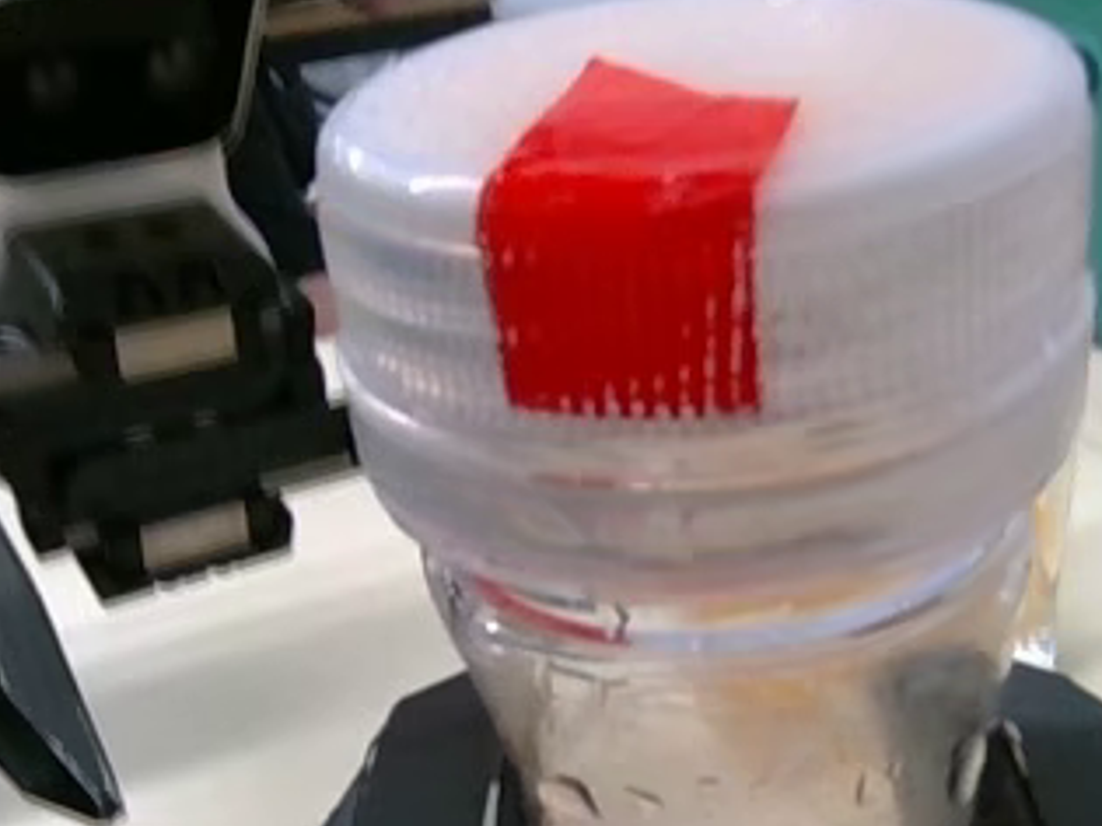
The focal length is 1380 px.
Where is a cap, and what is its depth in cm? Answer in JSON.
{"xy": [704, 243], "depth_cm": 5.6}
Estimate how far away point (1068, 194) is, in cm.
6.3
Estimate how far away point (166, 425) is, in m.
0.21
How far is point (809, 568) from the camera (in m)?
0.06
